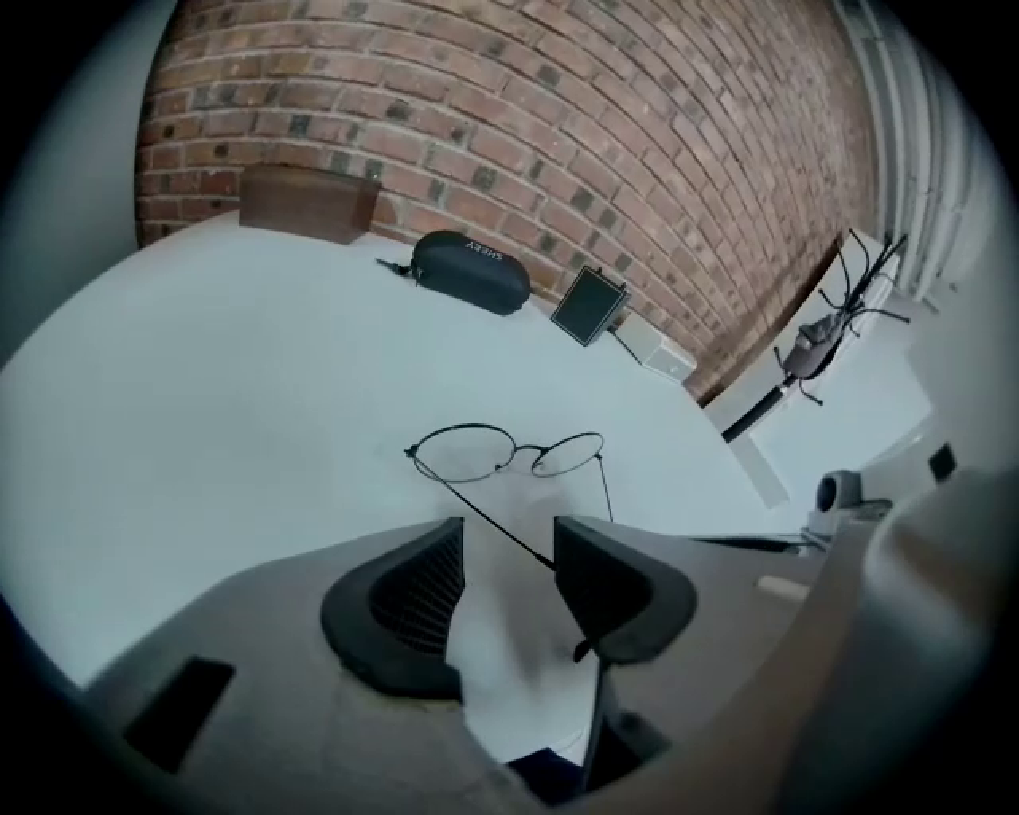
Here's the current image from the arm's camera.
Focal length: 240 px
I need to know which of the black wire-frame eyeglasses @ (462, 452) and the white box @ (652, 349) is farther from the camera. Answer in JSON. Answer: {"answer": "white box"}
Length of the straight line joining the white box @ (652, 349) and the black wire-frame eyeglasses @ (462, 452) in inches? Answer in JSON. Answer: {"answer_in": 22.1}
